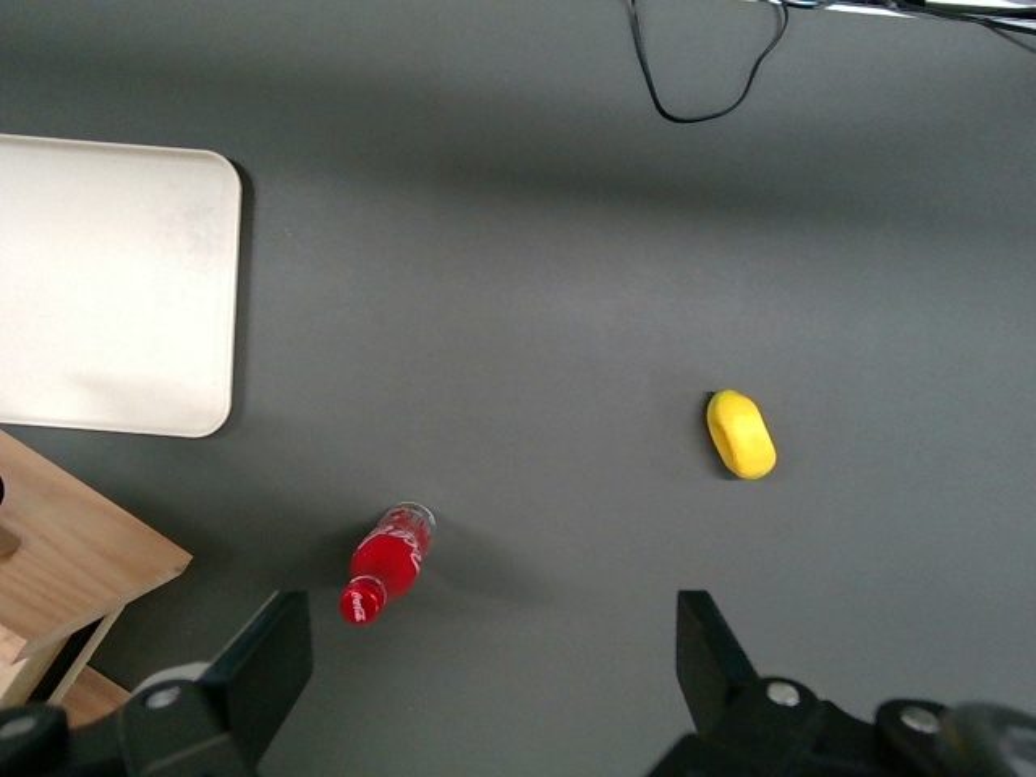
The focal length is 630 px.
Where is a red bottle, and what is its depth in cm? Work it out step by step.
Position in the image: (390, 559)
Edges: (356, 549), (415, 578)
Size in the image = sqrt((415 - 356)^2 + (578 - 549)^2) = 66 px
Physical size: about 5.2 cm
Depth = focal length * physical size / size in the image = 630 * 5.2 / 66 = 49.6 cm
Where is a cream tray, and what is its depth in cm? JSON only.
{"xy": [114, 284], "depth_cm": 59.2}
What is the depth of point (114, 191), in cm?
58.7
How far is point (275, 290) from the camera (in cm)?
59.6
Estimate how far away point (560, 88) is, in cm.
59.0
